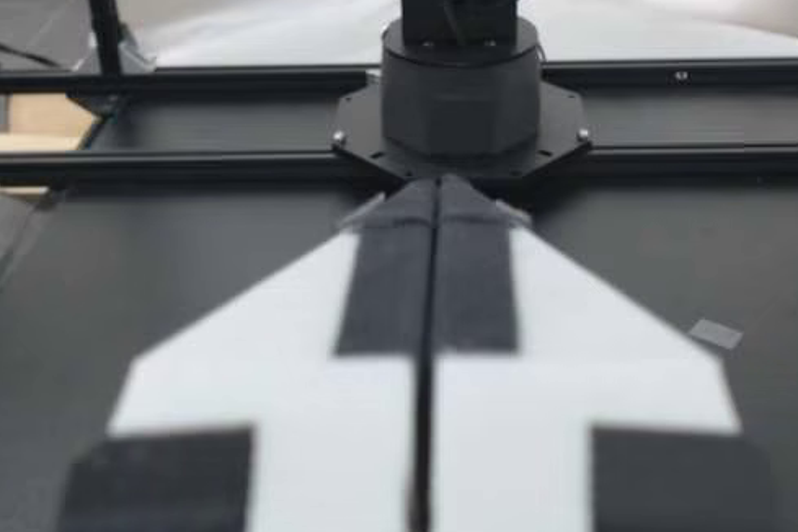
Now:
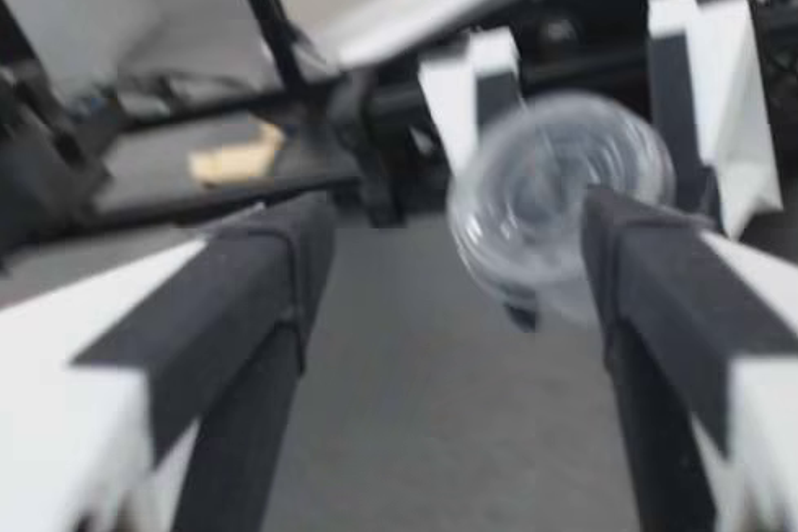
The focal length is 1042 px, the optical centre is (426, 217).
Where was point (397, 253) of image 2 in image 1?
[212, 228]
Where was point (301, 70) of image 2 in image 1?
[121, 63]
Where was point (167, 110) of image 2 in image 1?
out of view
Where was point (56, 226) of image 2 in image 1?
out of view
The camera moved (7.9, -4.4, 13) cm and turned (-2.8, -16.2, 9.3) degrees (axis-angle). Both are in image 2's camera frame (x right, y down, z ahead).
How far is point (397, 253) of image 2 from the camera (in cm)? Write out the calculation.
Same point in image 1: (212, 228)
Lens distortion: small
With the camera's turn undone = (212, 228) rotated by (2.8, 16.2, -9.3) degrees = (509, 187)
Disparity in x = 509 − 397 = 112 px
Pixels from centre = 509 − 426 = 83 px
Depth = (focal length × move right − pixels from centre × move ahead) / disparity = (1042 × 7.9 − 83 × 13) / 112 = (8231.8 − 1079) / 112 = 7152.8 / 112 = 63.9 cm
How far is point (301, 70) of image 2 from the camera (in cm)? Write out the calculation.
Same point in image 1: (121, 63)
Lens distortion: small
With the camera's turn undone = (121, 63) rotated by (2.8, 16.2, -9.3) degrees = (398, 45)
Disparity in x = 398 − 301 = 97 px
Pixels from centre = 398 − 426 = -28 px
Depth = (focal length × move right − pixels from centre × move ahead) / disparity = (1042 × 7.9 − (-28) × 13) / 97 = (8231.8 − (-364)) / 97 = 8595.8 / 97 = 88.6 cm
